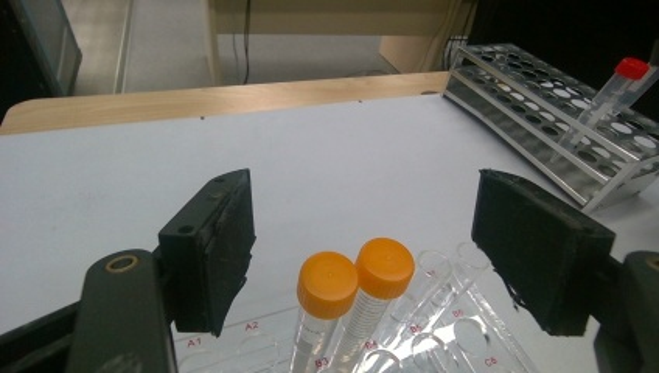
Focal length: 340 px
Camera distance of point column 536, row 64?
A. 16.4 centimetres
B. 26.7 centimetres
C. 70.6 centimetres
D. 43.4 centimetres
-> D. 43.4 centimetres
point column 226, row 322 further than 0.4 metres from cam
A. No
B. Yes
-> A. No
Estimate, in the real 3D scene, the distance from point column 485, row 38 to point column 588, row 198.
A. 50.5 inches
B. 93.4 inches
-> A. 50.5 inches
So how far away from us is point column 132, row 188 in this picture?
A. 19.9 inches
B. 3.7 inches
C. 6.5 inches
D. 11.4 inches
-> D. 11.4 inches
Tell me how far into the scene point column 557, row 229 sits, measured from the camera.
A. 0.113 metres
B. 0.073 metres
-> B. 0.073 metres
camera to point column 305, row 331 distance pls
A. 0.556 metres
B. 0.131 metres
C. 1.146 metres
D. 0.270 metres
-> B. 0.131 metres
